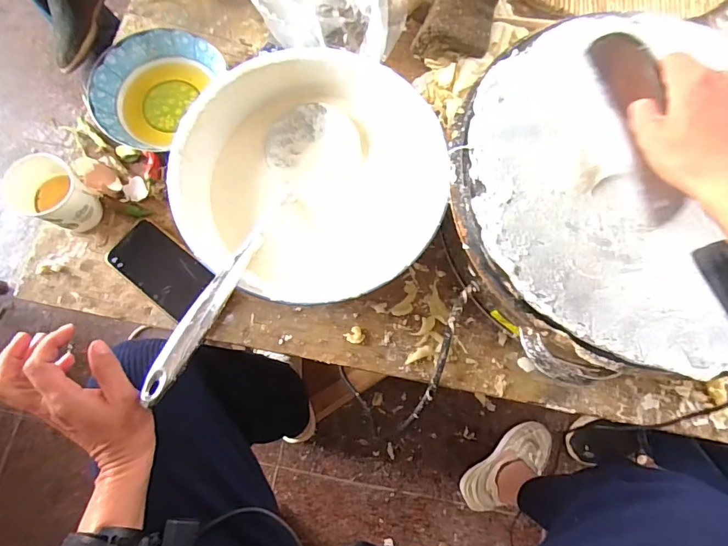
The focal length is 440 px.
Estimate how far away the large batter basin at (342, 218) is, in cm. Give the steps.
Endpoints: (165, 177), (448, 177)
Physical size ≈ 33.5 cm
Size in the image = 448 − 165 = 283 px
Distance = focal length × physical size ÷ size in the image = 440 × 33.5 ÷ 283 = 52.1 cm
